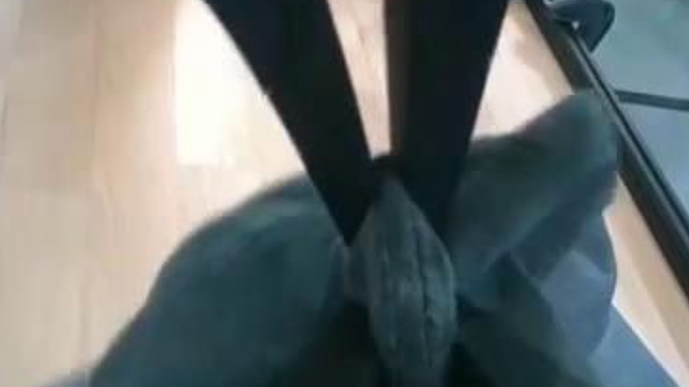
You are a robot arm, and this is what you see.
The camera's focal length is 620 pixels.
the surface at column 69, row 283 depth value: 28 cm
the surface at column 69, row 283 to the surface at column 321, row 188 dist: 23 cm
the surface at column 289, row 334 depth from viewpoint: 12 cm
the surface at column 393, row 165 observed depth: 9 cm
real distance the surface at column 393, row 165 to the surface at column 562, row 167: 4 cm
estimated 3D distance, the surface at column 629, row 150 to the surface at column 289, row 334: 43 cm
depth reading for the surface at column 562, row 167: 11 cm
